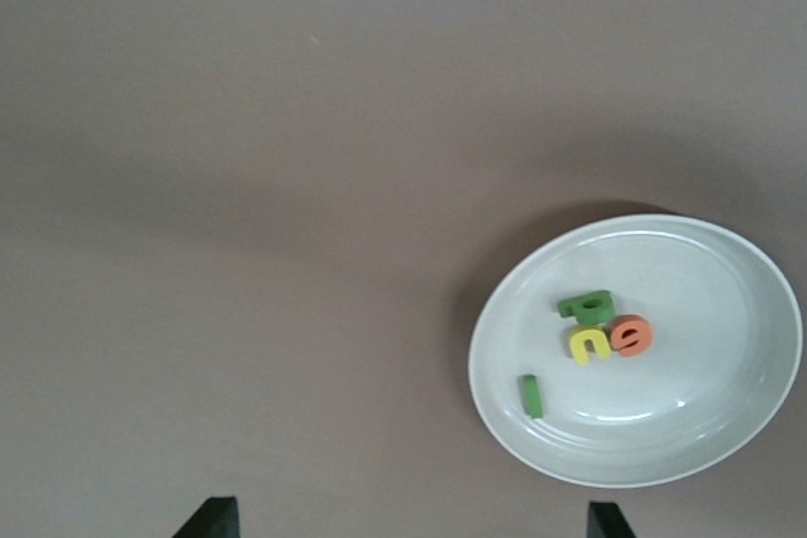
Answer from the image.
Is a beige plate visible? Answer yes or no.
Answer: yes
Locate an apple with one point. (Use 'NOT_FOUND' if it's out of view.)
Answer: NOT_FOUND
